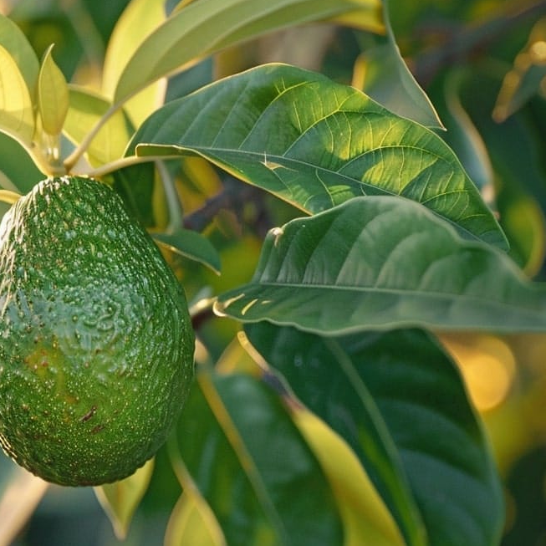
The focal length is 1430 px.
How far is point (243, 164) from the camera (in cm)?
46.7
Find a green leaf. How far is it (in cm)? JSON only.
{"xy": [316, 145], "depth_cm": 47.1}
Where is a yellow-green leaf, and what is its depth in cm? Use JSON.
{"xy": [242, 23], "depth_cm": 50.9}
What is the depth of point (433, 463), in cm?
58.8
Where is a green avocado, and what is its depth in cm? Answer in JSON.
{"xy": [79, 336], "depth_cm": 46.6}
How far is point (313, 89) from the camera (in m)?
0.47
